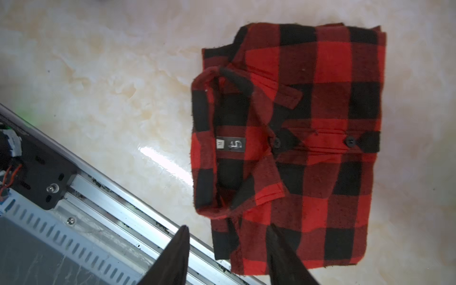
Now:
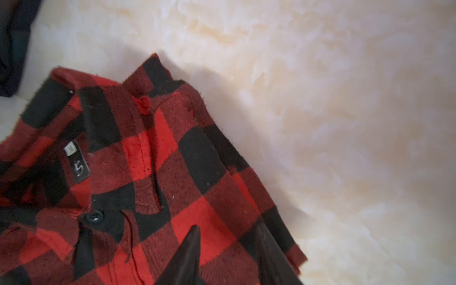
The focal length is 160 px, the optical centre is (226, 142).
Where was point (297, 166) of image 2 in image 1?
hidden
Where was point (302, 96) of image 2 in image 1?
hidden
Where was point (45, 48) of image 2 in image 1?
out of view
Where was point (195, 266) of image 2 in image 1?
on the gripper
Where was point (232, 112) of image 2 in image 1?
hidden
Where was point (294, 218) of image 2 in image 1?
hidden
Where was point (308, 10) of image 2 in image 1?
out of view
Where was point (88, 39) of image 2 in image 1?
out of view
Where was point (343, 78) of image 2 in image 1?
hidden
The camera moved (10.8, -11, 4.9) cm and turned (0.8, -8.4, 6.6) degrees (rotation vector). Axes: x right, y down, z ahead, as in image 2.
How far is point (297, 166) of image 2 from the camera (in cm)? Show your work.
Same point in image 1: hidden, so can't triangulate
Depth by eye: about 15.5 cm
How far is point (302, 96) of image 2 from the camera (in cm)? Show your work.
Same point in image 1: hidden, so can't triangulate
Depth by eye: about 15.1 cm
